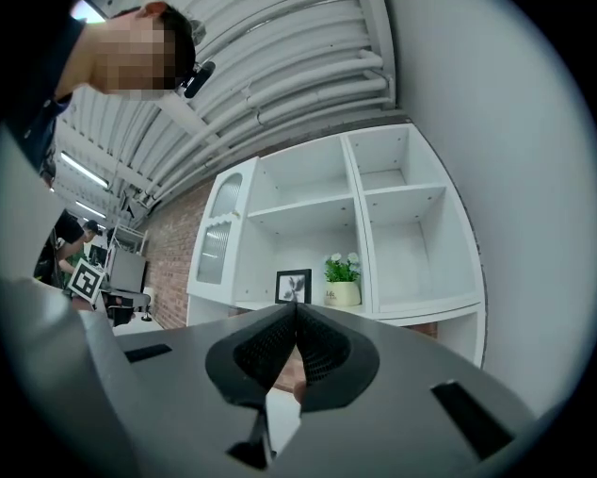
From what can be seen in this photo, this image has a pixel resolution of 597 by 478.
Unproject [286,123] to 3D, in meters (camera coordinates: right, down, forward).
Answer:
(-0.098, -0.950, 0.981)

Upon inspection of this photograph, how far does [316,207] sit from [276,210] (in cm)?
14.0

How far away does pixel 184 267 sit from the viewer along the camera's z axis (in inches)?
44.53

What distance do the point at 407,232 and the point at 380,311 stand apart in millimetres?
408

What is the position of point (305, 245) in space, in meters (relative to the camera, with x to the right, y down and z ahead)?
(0.033, 0.031, 0.655)

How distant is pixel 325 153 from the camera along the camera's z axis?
58.7 cm

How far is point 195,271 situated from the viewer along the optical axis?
53.8 cm

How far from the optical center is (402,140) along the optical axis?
45.4 cm

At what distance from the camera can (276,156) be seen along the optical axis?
618 mm

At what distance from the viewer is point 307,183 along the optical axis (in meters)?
0.77

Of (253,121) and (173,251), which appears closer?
(253,121)

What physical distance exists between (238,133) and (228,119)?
0.506 feet

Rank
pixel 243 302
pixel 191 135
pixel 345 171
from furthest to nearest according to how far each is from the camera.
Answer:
1. pixel 191 135
2. pixel 345 171
3. pixel 243 302

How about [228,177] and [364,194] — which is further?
[228,177]

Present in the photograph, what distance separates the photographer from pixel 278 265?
67.5cm

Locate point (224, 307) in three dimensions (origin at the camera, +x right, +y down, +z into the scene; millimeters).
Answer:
(-411, 385, 699)

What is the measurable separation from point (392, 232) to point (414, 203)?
17.6cm

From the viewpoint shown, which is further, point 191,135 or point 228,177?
point 191,135

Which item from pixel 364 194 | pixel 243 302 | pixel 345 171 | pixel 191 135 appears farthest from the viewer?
pixel 191 135

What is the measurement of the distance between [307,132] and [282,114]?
0.28 meters

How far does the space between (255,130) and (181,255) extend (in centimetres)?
141.1

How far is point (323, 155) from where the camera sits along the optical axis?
1.956ft

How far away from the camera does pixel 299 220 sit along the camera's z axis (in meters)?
0.54
